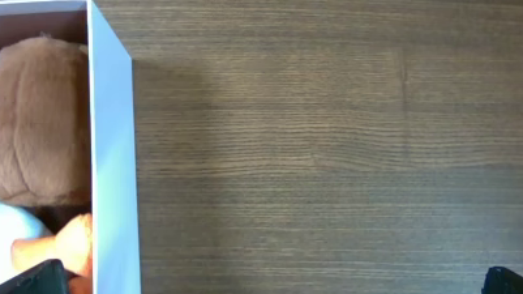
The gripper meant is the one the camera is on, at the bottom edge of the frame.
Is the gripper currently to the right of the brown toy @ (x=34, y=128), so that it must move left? yep
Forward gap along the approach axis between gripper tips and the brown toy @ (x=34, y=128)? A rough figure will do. 5 in
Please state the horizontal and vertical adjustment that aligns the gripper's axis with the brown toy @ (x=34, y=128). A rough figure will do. left: 5 in and down: 1 in
